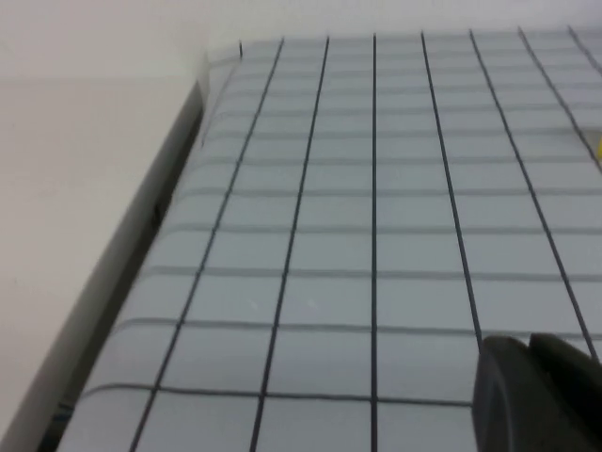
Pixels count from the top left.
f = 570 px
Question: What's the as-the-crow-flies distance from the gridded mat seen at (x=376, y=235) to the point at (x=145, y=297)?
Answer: ~142 mm.

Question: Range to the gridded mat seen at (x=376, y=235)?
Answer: ~351 mm.

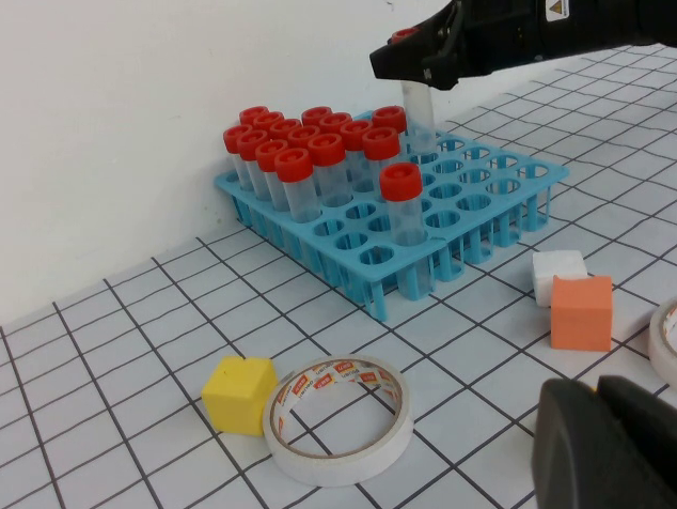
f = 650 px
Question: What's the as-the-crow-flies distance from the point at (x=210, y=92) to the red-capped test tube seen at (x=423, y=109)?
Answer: ~198 mm.

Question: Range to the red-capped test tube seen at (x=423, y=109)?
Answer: ~566 mm.

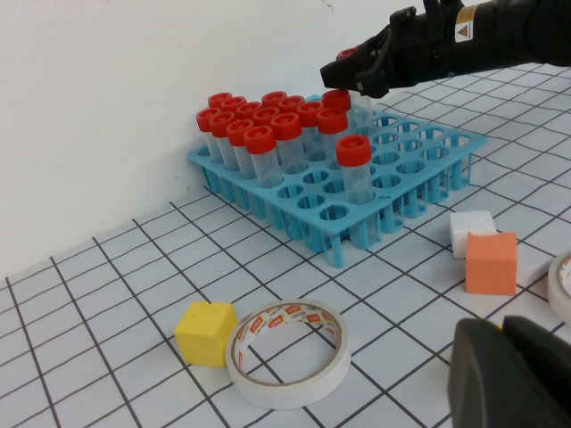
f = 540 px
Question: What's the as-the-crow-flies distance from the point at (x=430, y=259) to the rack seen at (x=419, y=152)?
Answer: ~111 mm.

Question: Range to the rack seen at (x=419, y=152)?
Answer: ~529 mm.

